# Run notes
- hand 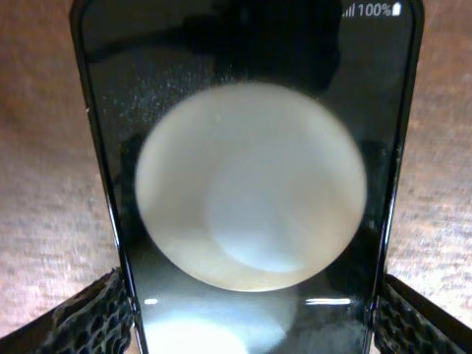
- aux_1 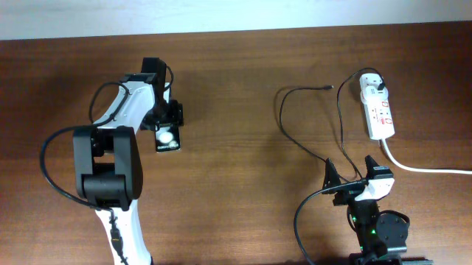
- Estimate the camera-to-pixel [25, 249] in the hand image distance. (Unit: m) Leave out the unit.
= 0.102
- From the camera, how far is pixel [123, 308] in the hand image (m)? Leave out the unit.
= 0.088
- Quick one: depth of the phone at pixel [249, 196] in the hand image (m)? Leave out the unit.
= 0.073
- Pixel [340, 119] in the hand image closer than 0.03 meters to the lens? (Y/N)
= N
